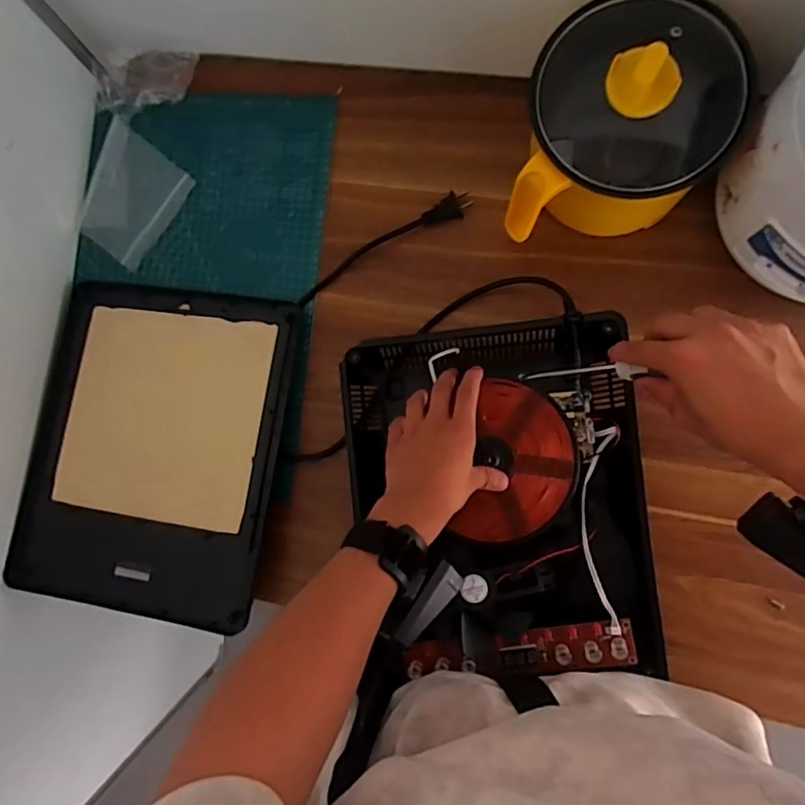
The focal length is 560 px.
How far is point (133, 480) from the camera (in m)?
0.582
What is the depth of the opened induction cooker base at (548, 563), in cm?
54.1
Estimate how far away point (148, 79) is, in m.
0.621
